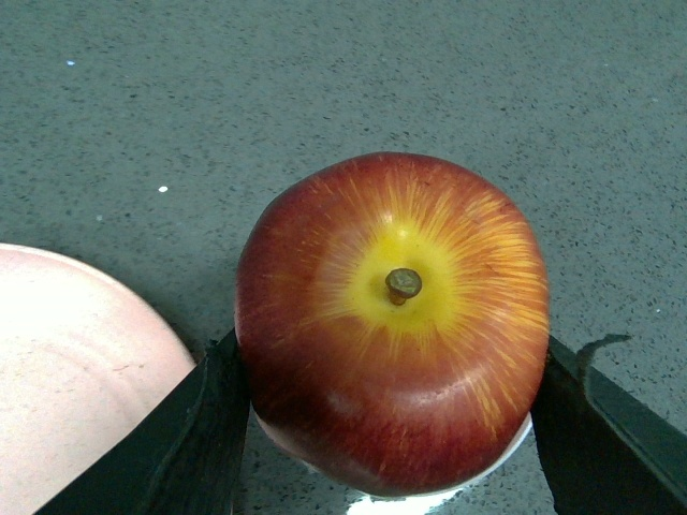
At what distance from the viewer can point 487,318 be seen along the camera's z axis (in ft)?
0.263

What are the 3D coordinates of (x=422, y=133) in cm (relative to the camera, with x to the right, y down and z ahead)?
(4.9, -8.0, 26.3)

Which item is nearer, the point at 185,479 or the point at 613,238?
the point at 185,479

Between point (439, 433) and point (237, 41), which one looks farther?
point (237, 41)

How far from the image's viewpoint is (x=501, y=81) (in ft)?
0.936

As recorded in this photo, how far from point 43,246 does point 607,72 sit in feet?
1.206

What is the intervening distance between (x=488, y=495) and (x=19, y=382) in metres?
0.211

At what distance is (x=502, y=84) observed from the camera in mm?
284

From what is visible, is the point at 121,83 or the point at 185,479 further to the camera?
the point at 121,83

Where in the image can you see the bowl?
(508, 455)

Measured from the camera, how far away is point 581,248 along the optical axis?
0.792 feet

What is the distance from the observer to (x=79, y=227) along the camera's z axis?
21.2cm

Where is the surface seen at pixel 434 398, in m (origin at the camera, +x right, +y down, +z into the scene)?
(0.016, 0.024, 0.075)

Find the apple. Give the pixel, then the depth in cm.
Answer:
[393, 321], 8.0 cm

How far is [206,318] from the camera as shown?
0.667 feet

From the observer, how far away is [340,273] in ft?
0.273

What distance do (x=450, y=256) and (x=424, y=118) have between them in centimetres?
20.7

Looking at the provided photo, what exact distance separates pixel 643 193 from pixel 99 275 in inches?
11.90

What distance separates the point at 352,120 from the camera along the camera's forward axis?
26.1 centimetres
